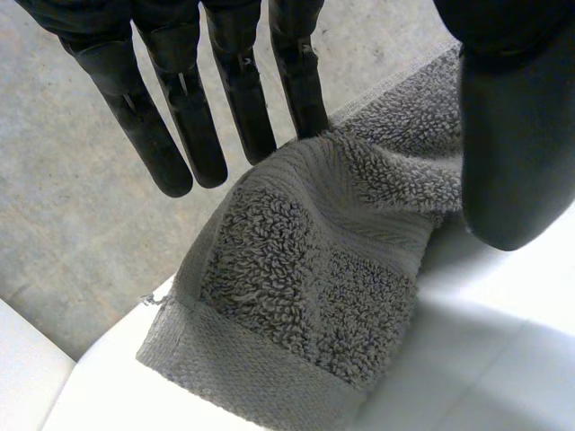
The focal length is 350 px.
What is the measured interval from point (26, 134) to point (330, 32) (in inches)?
21.44

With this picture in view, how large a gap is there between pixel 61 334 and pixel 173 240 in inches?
8.94

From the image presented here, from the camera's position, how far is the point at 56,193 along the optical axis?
0.542 m

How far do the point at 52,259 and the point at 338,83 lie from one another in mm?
585

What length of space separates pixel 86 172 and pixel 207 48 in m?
0.286

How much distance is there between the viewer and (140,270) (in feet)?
1.938

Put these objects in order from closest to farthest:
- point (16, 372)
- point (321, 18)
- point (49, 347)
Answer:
point (16, 372) < point (49, 347) < point (321, 18)

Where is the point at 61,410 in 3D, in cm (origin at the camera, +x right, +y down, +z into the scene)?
(-25.5, 21.6, 39.2)

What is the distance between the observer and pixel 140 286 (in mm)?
593

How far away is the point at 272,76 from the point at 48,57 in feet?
1.154

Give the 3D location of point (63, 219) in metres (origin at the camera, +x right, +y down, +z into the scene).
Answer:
(-0.352, 0.002, 0.548)

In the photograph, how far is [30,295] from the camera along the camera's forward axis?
21.28 inches

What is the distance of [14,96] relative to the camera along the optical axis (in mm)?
515

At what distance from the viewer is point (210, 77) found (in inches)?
23.77

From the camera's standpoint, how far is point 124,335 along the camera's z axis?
0.480 m

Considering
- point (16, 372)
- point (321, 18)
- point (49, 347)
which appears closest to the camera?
point (16, 372)

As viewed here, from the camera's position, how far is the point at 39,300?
0.545 meters

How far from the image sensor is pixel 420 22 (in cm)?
73.3

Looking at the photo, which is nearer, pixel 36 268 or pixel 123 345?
pixel 123 345

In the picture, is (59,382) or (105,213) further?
(105,213)

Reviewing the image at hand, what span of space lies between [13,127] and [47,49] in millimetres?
126

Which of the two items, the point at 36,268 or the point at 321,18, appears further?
the point at 321,18

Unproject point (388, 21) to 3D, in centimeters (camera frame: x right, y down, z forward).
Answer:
(20.3, -39.8, 70.9)
